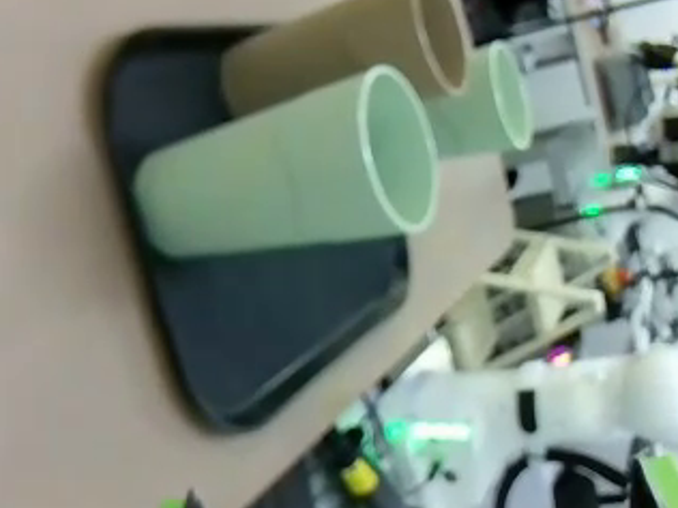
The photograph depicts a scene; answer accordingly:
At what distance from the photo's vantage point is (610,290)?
7.205 ft

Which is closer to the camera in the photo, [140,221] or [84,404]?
[84,404]

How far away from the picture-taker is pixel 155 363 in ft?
1.462

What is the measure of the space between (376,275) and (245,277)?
0.190 meters

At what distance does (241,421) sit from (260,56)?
0.242 m

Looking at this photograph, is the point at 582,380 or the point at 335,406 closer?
the point at 335,406

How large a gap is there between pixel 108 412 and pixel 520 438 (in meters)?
0.677

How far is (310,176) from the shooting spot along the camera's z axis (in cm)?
38.4

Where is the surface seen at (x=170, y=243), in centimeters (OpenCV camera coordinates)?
(-9.8, -0.6, 45.0)

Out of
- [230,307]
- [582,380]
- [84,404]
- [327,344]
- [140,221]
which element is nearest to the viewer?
[84,404]

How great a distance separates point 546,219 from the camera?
7.634 feet

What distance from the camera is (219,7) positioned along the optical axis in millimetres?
550

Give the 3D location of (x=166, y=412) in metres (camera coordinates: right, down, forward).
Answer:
(-0.101, 0.094, 0.446)

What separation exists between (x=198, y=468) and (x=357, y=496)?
1.407ft

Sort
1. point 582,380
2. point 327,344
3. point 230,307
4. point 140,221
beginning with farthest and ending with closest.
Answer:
point 582,380 → point 327,344 → point 230,307 → point 140,221

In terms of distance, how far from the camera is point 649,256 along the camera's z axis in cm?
267.2

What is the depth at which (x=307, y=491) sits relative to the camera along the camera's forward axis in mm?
793

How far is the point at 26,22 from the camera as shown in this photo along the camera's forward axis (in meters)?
0.389

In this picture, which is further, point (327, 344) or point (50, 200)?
point (327, 344)

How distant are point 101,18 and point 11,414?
0.238 m

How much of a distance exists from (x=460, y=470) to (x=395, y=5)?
27.72 inches

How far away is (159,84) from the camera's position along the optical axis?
48.2 centimetres

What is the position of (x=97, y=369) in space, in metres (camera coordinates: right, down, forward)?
(-0.130, 0.063, 0.406)
